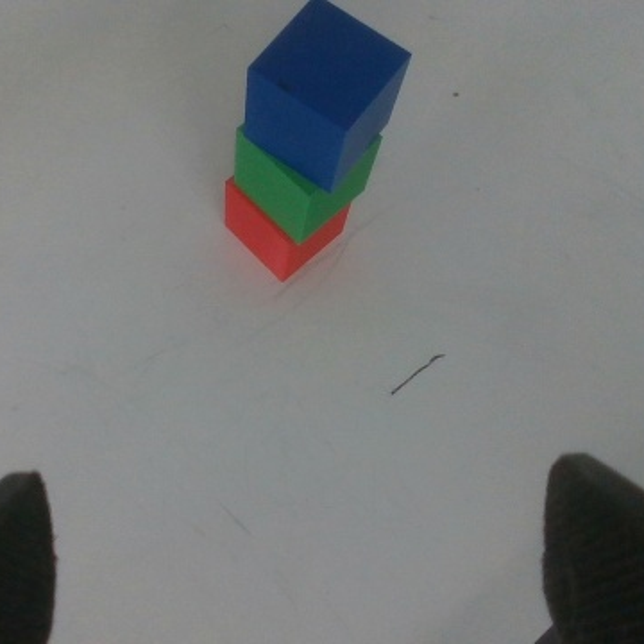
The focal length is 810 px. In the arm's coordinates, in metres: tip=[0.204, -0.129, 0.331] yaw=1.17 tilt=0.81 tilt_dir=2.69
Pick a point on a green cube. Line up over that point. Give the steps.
Green cube: pixel (301, 185)
Where the gripper would land: (273, 638)
Gap right in the image: about 0.017 m
Gap up in the image: about 0.178 m
Image right, in the arm's axes = (cos(yaw), sin(yaw)) = (cos(1.17), sin(1.17)) = (0.390, 0.921)
Image up, in the arm's axes = (-sin(yaw), cos(yaw)) = (-0.921, 0.390)
Move = gap right * image right + gap up * image up = 0.017 * (0.390, 0.921) + 0.178 * (-0.921, 0.390) = (-0.157, 0.085) m
Goal = tip + move = (0.204, -0.129) + (-0.157, 0.085) = (0.047, -0.044) m
Distance to move = sqrt((-0.157)^2 + 0.085^2) = 0.179 m
Lined up before moving (within 0.02 m)? 0.179 >= 0.02, so no
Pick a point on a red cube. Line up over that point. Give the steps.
Red cube: pixel (274, 237)
Where the gripper would land: (273, 638)
Gap right in the image: about 0.006 m
Gap up in the image: about 0.184 m
Image right, in the arm's axes = (cos(yaw), sin(yaw)) = (cos(1.17), sin(1.17)) = (0.390, 0.921)
Image up, in the arm's axes = (-sin(yaw), cos(yaw)) = (-0.921, 0.390)
Move = gap right * image right + gap up * image up = 0.006 * (0.390, 0.921) + 0.184 * (-0.921, 0.390) = (-0.167, 0.077) m
Goal = tip + move = (0.204, -0.129) + (-0.167, 0.077) = (0.037, -0.052) m
Distance to move = sqrt((-0.167)^2 + 0.077^2) = 0.184 m
Lined up before moving (within 0.02 m)? 0.184 >= 0.02, so no
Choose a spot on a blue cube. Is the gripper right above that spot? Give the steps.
Blue cube: pixel (326, 93)
Where the gripper would land: (273, 638)
Gap right in the image: about 0.025 m
Gap up in the image: about 0.196 m
Image right, in the arm's axes = (cos(yaw), sin(yaw)) = (cos(1.17), sin(1.17)) = (0.390, 0.921)
Image up, in the arm's axes = (-sin(yaw), cos(yaw)) = (-0.921, 0.390)
Move = gap right * image right + gap up * image up = 0.025 * (0.390, 0.921) + 0.196 * (-0.921, 0.390) = (-0.171, 0.099) m
Goal = tip + move = (0.204, -0.129) + (-0.171, 0.099) = (0.033, -0.030) m
Distance to move = sqrt((-0.171)^2 + 0.099^2) = 0.198 m
Lined up (within 0.02 m)? 0.198 >= 0.02, so no
